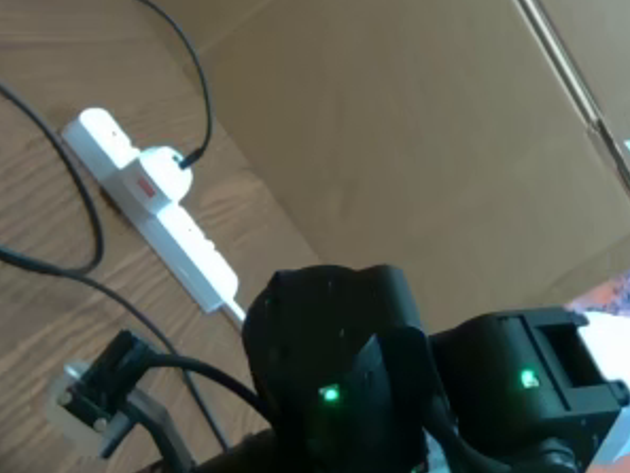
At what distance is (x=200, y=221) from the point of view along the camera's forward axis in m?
0.750

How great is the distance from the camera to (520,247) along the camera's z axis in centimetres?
99.9

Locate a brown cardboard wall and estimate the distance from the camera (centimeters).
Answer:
(391, 68), 95.2 centimeters

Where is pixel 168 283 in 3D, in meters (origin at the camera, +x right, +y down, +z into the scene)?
(-0.127, 0.042, 0.615)

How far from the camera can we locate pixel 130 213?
61.7 centimetres

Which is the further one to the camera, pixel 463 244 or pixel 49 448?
pixel 463 244

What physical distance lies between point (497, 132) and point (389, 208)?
0.614 ft

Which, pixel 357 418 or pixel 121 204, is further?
pixel 121 204

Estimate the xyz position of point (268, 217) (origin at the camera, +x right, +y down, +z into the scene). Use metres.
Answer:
(-0.061, -0.025, 0.952)

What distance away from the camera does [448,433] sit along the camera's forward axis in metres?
0.284

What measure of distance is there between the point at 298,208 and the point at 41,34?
1.447 ft

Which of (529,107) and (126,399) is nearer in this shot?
(126,399)

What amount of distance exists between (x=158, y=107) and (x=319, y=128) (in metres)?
0.244

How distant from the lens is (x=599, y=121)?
36.68 inches

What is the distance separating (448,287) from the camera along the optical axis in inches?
40.63

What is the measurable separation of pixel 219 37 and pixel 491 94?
38.1 centimetres

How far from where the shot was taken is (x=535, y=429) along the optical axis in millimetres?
284

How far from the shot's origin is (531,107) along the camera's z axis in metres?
0.939
